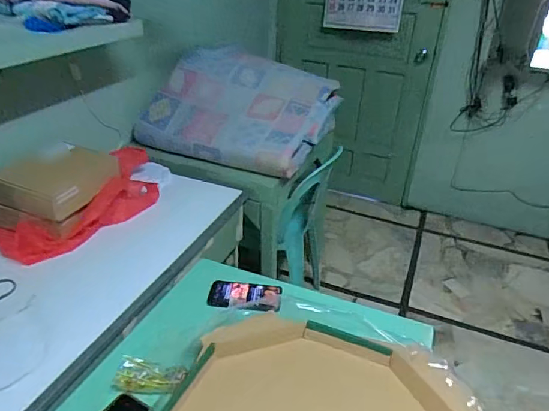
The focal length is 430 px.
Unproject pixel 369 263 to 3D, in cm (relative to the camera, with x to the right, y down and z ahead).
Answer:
(48.8, 29.7, 220.0)

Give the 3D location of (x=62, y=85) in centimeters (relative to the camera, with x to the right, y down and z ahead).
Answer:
(-64.9, -36.7, 134.5)

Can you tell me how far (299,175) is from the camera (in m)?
1.572

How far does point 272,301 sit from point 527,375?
1.278 metres

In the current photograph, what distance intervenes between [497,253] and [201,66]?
73.28 inches

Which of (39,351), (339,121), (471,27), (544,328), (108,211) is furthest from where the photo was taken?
(339,121)

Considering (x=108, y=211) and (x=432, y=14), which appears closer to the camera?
(x=108, y=211)

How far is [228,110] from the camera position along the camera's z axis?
156.4cm

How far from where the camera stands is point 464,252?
2.376 metres

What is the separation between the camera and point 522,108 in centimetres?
227.8

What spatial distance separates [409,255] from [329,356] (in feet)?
5.448

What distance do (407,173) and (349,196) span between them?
0.391 metres

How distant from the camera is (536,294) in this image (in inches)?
80.56

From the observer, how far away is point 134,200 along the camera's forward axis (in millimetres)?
1322

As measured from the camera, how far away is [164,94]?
64.75 inches

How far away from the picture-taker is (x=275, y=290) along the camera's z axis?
1.031 m

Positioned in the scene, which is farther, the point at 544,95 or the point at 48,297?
the point at 544,95

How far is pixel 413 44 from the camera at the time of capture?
2.372 m

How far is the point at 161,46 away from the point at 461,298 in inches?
67.52

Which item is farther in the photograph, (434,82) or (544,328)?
(434,82)

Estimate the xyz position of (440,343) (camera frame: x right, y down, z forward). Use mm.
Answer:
(709, 589, 1816)

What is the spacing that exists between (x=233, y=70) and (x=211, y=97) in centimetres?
13.8

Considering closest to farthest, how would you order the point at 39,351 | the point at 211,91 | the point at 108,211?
the point at 39,351
the point at 108,211
the point at 211,91
